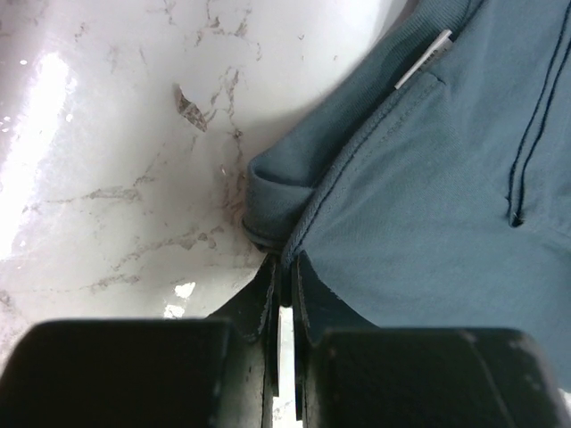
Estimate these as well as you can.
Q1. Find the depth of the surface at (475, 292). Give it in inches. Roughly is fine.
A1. approx. 8 inches

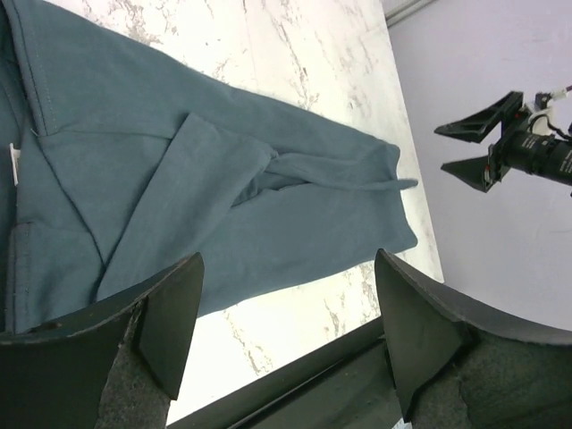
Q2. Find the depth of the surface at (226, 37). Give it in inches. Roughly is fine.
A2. approx. 16 inches

